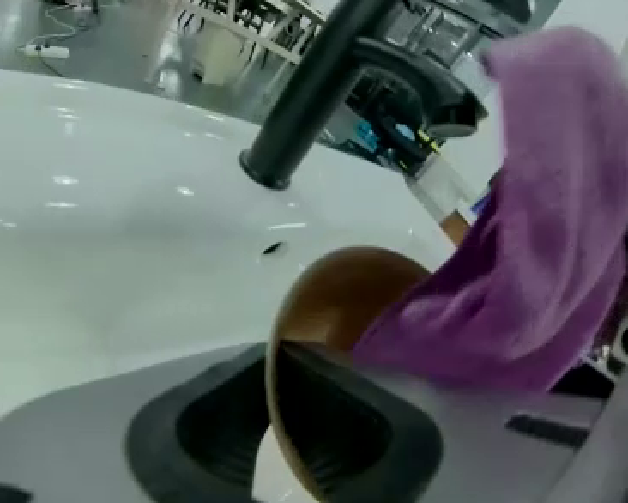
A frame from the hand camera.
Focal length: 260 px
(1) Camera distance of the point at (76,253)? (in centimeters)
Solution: Approximately 8.4 cm.
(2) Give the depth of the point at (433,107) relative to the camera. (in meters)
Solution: It's roughly 0.101 m from the lens.
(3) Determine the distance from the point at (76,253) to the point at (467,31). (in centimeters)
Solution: About 476.4 cm, straight-line.
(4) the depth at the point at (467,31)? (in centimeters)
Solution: Approximately 275.9 cm.
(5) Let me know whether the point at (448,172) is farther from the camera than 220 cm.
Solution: Yes
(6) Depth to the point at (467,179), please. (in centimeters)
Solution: Its depth is about 296.0 cm.
